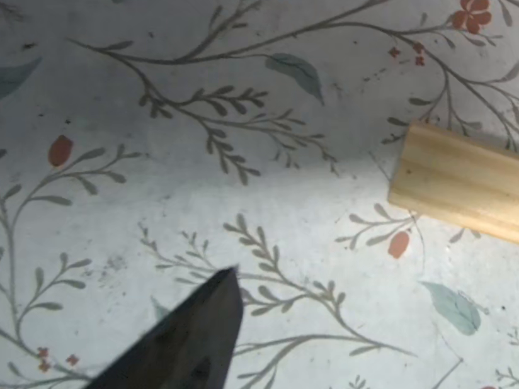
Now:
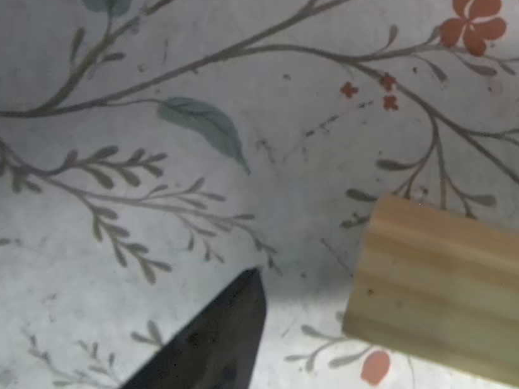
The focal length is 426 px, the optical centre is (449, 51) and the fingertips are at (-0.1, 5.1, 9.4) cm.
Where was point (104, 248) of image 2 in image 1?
[213, 159]
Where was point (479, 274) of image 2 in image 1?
[475, 160]
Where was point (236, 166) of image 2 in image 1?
[315, 100]
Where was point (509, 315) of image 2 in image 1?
[492, 186]
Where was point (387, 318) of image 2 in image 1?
[417, 189]
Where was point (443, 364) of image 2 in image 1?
[449, 225]
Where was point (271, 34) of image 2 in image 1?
[347, 15]
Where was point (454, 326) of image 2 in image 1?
[459, 194]
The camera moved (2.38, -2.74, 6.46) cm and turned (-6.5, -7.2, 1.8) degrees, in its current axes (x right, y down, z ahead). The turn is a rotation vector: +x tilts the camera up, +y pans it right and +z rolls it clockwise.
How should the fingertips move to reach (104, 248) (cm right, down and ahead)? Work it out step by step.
Match in image 1: (213, 159)
Lens distortion: small
Without the rotation = (213, 159) rotated by (6.5, 7.2, -1.8) degrees = (285, 110)
Parallax in x = 285 - 104 = 181 px
Pixels from centre = 285 - 449 = -164 px
Depth = (focal length * move right - pixels from centre * move ahead) / parallax = (426 * 2.38 - (-164) * 6.46) / 181 = (1013.88 - (-1059.44)) / 181 = 2073.32 / 181 = 11.5 cm
Right of the camera: about -9.4 cm
Down from the camera: about 5.0 cm
Offset = (right, down, depth) - fingertips = (-9.4, 5.0, 11.5) - (-0.1, 5.1, 9.4) = (-9.3, -0.1, 2.1) cm
Between the fingers? no
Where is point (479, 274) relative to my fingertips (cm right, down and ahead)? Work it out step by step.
Match in image 1: (475, 160)
Lens distortion: small
Without the rotation = (475, 160) rotated by (6.5, 7.2, -1.8) degrees = (531, 109)
Parallax in y = 109 - 274 = -165 px
Pixels from centre = 109 - 51 = 58 px
Depth = (focal length * move down - pixels from centre * move ahead) / parallax = (426 * (-2.74) - 58 * 6.46) / (-165) = (-1167.24 - 374.68) / (-165) = -1541.92 / (-165) = 9.3 cm
Right of the camera: about 0.6 cm
Down from the camera: about 4.6 cm
Offset = (right, down, depth) - fingertips = (0.6, 4.6, 9.3) - (-0.1, 5.1, 9.4) = (0.7, -0.5, -0.1) cm
Between the fingers? yes
